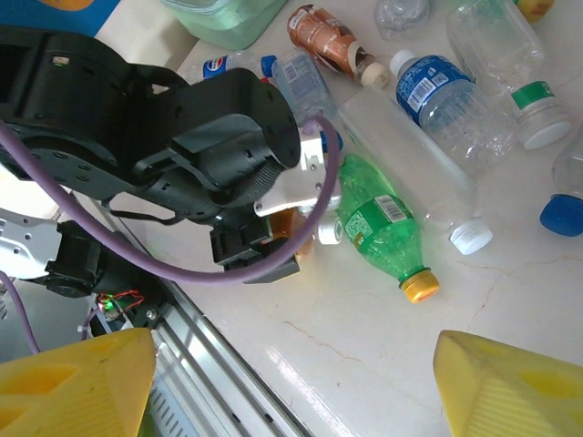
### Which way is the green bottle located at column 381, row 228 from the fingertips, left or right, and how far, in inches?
Looks like 3.1 in right.

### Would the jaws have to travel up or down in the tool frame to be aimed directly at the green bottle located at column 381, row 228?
Move the gripper down.

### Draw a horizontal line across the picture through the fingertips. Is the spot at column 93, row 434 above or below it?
In the picture, the spot at column 93, row 434 is below the fingertips.

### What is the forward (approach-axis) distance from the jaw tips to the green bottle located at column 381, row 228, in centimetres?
21.3 cm along the approach axis.

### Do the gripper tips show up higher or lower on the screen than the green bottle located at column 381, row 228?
In the photo, the gripper tips appear lower than the green bottle located at column 381, row 228.

